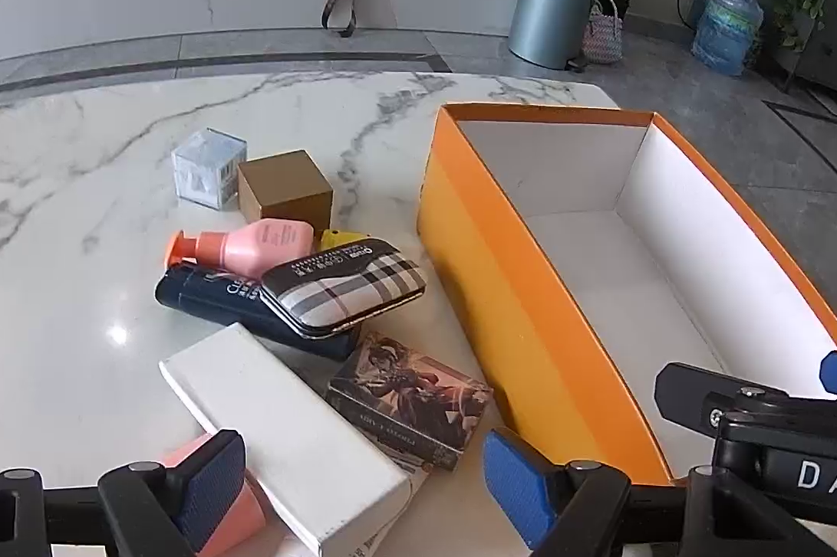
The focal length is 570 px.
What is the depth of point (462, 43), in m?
1.748
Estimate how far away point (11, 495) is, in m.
0.079
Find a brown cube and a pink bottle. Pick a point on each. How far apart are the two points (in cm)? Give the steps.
Brown cube: at (285, 187), depth ~ 41.7 cm
Pink bottle: at (249, 244), depth ~ 38.3 cm
Gap in the image plane ~ 5.0 cm
Depth gap = 41.7 - 38.3 = 3.4 cm
Distance = sqrt(gap in the image plane**2 + depth gap**2) = sqrt(5.0**2 + 3.4**2) = 6.0 cm
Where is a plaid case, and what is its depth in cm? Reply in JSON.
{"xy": [343, 289], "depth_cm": 34.5}
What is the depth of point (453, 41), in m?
1.752
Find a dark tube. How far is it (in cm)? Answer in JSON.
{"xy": [237, 307], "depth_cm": 35.6}
